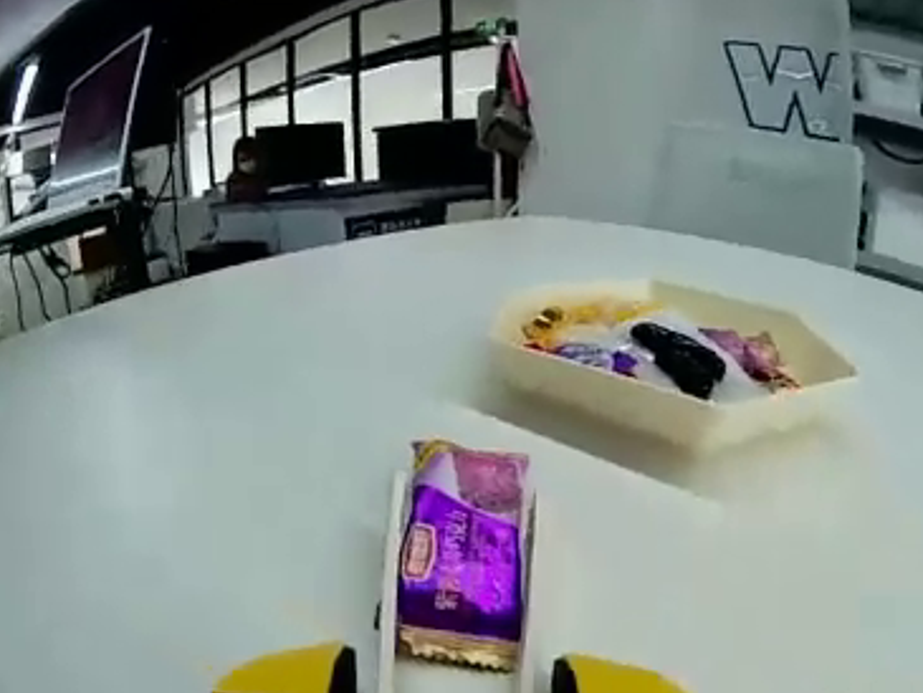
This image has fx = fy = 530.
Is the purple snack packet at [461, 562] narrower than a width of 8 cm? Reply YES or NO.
YES

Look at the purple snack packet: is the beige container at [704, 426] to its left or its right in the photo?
Right

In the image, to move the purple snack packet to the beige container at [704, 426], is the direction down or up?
Up

